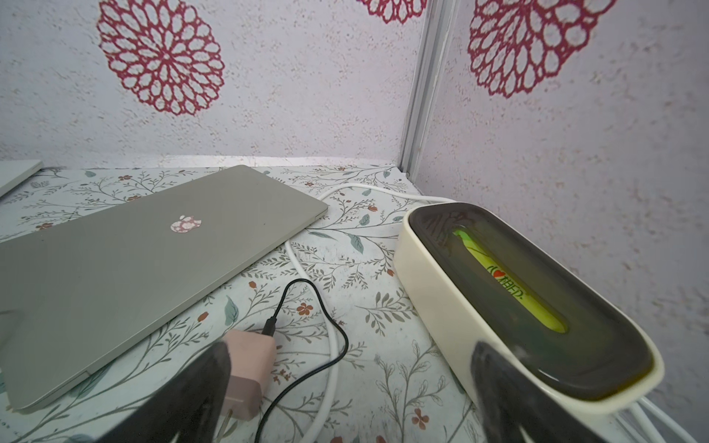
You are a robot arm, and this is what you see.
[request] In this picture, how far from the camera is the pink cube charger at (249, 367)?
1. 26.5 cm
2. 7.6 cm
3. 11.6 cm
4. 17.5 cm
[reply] 4
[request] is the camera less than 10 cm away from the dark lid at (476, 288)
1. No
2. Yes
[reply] 1
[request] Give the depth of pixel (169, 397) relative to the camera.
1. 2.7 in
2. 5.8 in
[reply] 1
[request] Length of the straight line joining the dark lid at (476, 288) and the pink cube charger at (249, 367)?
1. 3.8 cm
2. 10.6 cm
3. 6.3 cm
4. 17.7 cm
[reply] 4
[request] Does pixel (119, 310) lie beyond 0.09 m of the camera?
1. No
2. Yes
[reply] 2
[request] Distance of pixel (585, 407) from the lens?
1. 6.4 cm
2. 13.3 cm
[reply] 2
